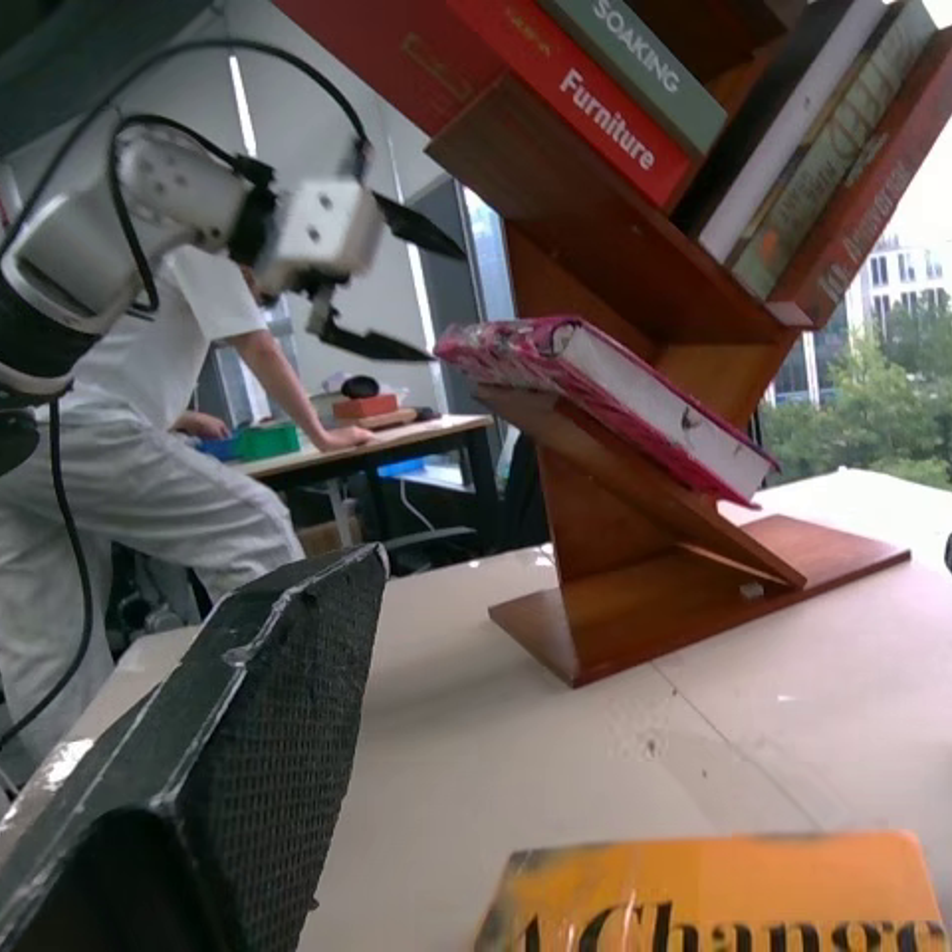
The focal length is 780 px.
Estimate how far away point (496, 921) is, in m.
0.25
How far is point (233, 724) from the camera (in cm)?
6.4
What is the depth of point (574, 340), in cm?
36.5
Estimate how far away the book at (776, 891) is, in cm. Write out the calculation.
Physical size ≈ 13.8 cm
Endpoints: (496, 891), (933, 891)
Size in pixels = 933 - 496 = 437 px
Depth = focal length × physical size / size in pixels = 780 × 13.8 / 437 = 24.6 cm
